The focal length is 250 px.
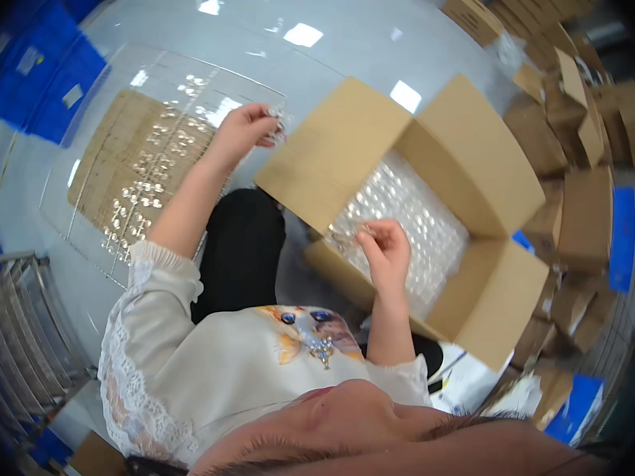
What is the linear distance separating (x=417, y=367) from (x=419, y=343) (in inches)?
9.32

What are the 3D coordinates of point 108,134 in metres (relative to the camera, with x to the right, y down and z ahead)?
(-0.507, -0.251, 0.390)

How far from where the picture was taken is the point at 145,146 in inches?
16.60

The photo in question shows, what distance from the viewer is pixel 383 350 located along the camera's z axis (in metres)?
0.364

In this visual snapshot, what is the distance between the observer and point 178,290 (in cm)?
28.4

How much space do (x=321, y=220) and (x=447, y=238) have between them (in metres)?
0.433

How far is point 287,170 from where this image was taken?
0.427 meters

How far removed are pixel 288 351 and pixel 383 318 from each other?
154mm

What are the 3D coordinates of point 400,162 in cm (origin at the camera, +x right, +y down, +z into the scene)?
(22.4, -20.2, 60.8)

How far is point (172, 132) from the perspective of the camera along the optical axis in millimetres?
435

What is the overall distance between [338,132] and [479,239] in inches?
20.66

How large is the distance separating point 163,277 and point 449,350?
799 millimetres

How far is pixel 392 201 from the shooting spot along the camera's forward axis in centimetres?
60.1

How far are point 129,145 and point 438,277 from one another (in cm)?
88.0

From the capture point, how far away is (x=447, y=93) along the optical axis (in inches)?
15.15

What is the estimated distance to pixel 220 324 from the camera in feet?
0.864

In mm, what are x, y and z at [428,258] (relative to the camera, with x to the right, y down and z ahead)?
(310, 58, 633)

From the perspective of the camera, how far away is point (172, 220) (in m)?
0.297
